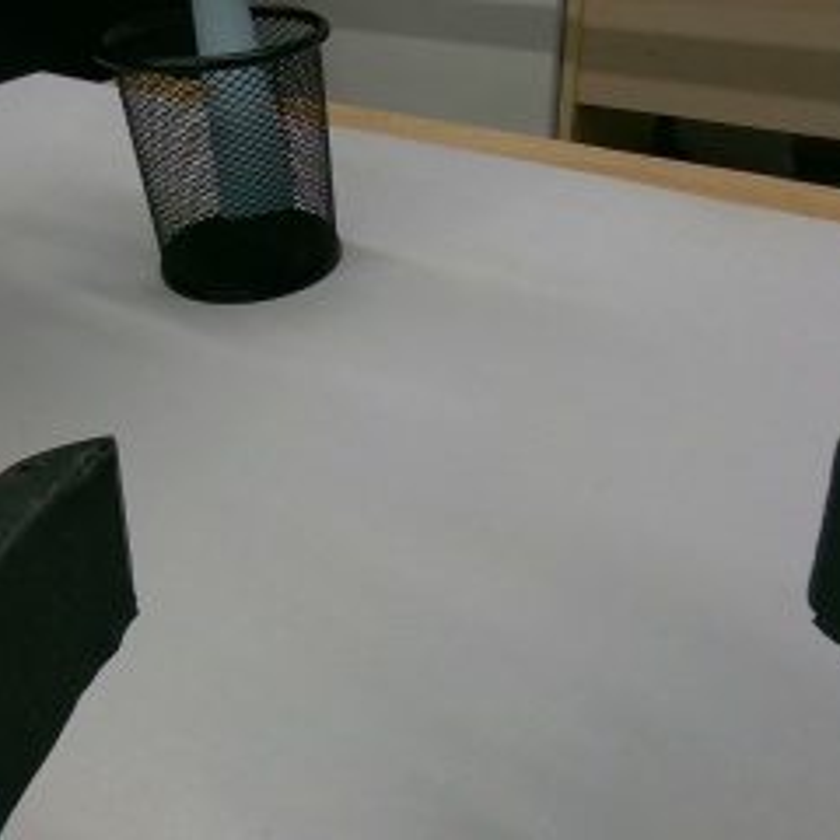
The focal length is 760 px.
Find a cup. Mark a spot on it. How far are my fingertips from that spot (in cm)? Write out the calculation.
Where the fingertips would meet: pixel (460, 477), depth ~ 11.2 cm
Cup: pixel (232, 173), depth ~ 29.4 cm
Forward = object depth - fingertip depth = 29.4 - 11.2 = 18.2 cm
Right of the fingertips ~ -7.4 cm
Down from the fingertips ~ -10.4 cm
Total distance = sqrt(forward**2 + right**2 + down**2) = sqrt(18.2**2 + (-7.4)**2 + (-10.4)**2) = 22.2 cm
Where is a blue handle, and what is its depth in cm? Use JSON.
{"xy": [232, 68], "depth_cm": 26.8}
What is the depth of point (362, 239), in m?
0.367
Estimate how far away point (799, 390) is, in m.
0.263
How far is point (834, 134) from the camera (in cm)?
124.7
